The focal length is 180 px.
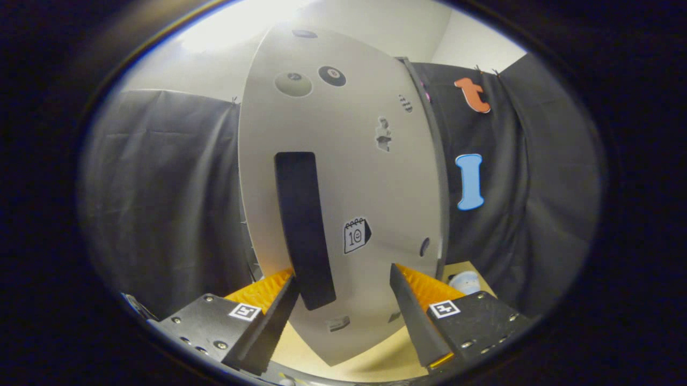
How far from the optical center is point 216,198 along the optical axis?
799 millimetres

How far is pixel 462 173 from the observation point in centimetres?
73.6

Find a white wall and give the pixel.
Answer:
(225, 59)

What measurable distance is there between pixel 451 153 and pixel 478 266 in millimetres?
818

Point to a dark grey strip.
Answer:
(306, 229)

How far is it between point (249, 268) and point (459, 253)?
4.367 ft

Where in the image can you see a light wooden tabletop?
[375,357]

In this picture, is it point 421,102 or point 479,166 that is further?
point 479,166

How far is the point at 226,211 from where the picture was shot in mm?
858

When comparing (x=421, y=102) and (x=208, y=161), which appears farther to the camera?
(x=208, y=161)

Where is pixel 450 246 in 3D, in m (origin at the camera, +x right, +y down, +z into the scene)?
(0.566, 0.294, 0.825)

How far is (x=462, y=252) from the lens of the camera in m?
0.815

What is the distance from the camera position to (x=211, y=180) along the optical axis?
77.0 cm

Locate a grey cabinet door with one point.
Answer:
(354, 177)

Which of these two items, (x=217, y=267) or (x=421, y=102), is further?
(x=217, y=267)

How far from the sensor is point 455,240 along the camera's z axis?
0.813 meters

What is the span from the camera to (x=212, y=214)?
0.776m

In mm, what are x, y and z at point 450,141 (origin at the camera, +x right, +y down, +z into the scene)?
(499, -328, 716)

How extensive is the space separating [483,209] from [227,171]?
1.482 m

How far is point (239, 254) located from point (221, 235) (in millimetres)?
190

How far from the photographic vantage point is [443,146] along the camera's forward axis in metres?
0.728
